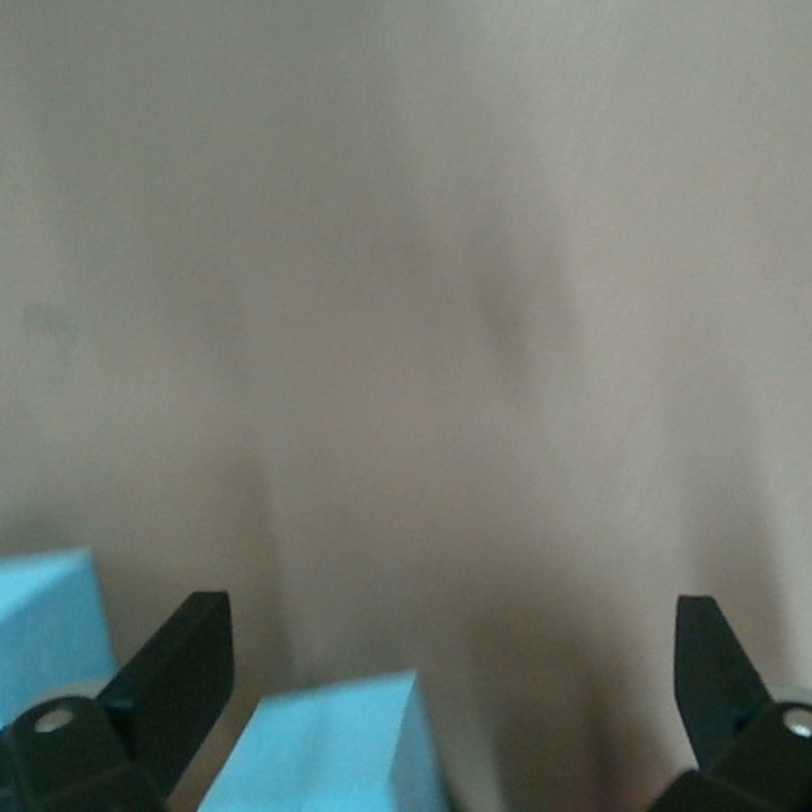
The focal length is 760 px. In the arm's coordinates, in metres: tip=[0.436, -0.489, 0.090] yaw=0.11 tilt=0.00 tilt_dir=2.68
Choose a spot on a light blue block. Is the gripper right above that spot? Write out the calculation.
Light blue block: at (335, 748)
Spot straight below the gripper: (472, 505)
Gap right in the image: about -0.041 m
Gap up in the image: about -0.063 m
Image right, in the arm's axes = (cos(yaw), sin(yaw)) = (cos(0.11), sin(0.11)) = (0.994, 0.110)
Image up, in the arm's axes = (-sin(yaw), cos(yaw)) = (-0.110, 0.994)
Move = gap right * image right + gap up * image up = -0.041 * (0.994, 0.110) + (-0.063) * (-0.110, 0.994) = (-0.034, -0.067) m
Goal = tip + move = (0.436, -0.489) + (-0.034, -0.067) = (0.402, -0.556) m
Distance to move = sqrt((-0.034)^2 + (-0.067)^2) = 0.075 m
Lined up (within 0.02 m)? 0.075 >= 0.02, so no
